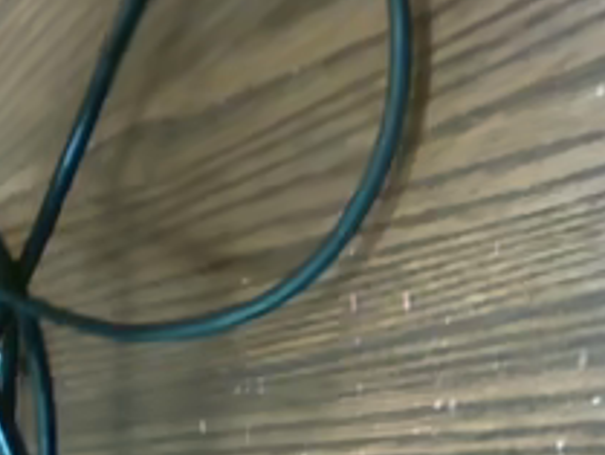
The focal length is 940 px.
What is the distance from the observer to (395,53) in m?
0.184

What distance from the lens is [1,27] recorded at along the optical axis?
0.302 m

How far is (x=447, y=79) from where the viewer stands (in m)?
0.178

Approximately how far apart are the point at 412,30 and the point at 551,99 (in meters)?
0.033

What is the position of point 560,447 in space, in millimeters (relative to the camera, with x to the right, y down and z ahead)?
(41, 36, 156)

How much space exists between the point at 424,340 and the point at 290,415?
0.037 metres

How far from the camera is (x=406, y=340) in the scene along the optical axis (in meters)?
0.179

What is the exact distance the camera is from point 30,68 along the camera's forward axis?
28.8cm

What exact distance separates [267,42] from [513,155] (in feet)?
0.224

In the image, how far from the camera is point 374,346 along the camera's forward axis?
18.4 centimetres

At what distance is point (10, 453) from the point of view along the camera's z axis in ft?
0.865

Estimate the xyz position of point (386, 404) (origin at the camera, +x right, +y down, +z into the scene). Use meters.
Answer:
(0.015, 0.034, 0.181)

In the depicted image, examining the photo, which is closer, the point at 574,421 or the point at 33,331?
the point at 574,421

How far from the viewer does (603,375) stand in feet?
0.502

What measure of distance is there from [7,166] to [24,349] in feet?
0.196

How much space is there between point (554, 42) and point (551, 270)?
0.037 meters

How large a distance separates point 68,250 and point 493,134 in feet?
0.454

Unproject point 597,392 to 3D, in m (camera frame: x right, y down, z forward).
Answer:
(0.045, 0.026, 0.153)

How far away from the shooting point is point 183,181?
0.753ft
